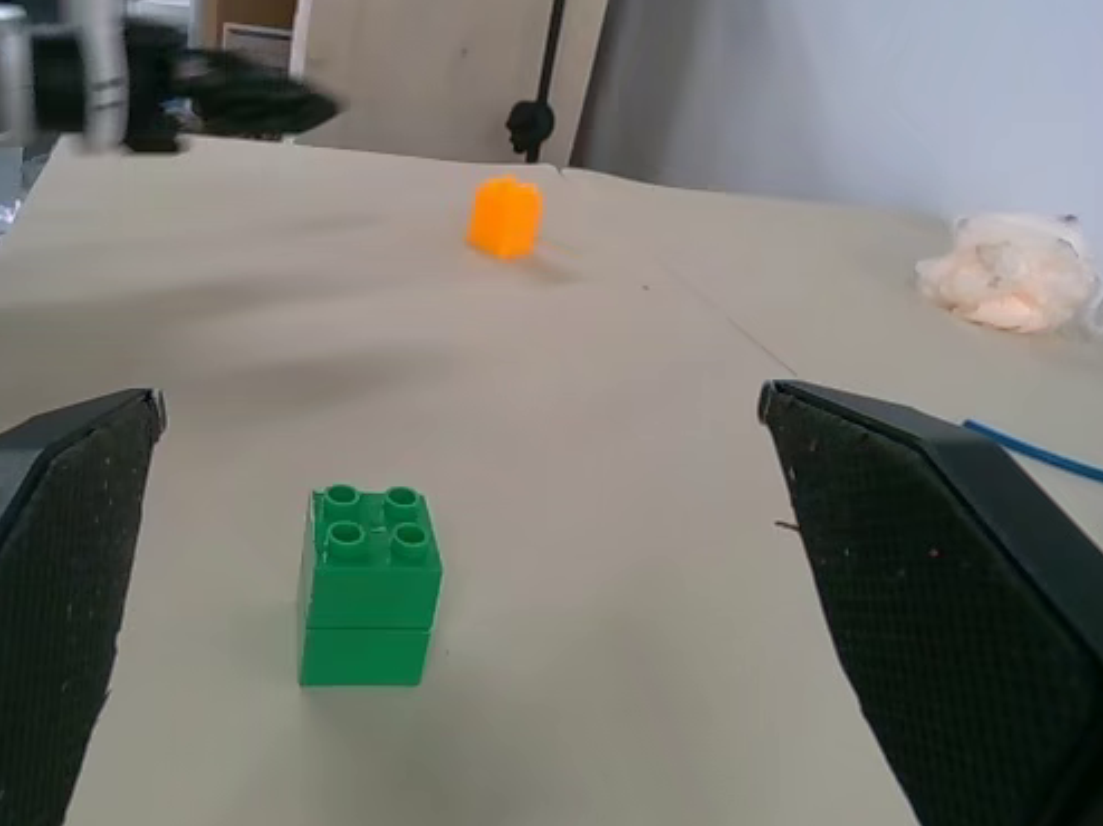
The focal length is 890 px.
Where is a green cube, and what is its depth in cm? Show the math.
Position in the image: (373, 586)
Edge pixels: (370, 492), (370, 684)
Apparent size = 684 − 492 = 192 px
True size ≈ 4.9 cm
Distance from the camera = focal length × true size / apparent size = 890 × 4.9 / 192 = 22.7 cm
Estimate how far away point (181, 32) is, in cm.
38.2
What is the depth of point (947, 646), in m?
0.071
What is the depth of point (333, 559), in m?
0.212
